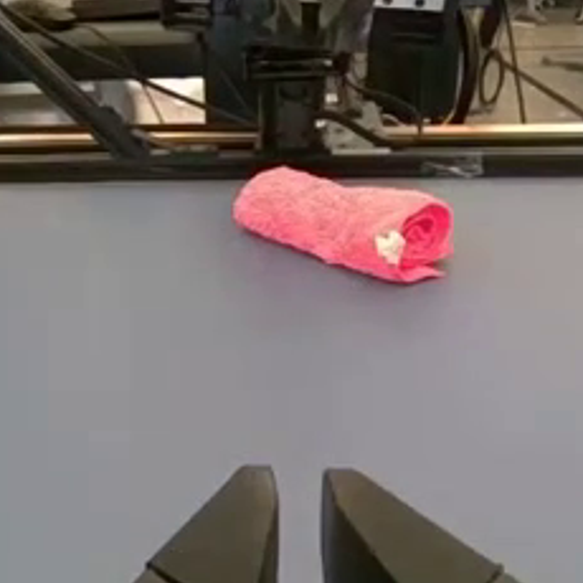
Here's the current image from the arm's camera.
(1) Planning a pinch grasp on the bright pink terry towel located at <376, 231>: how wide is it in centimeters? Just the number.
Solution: 5.4
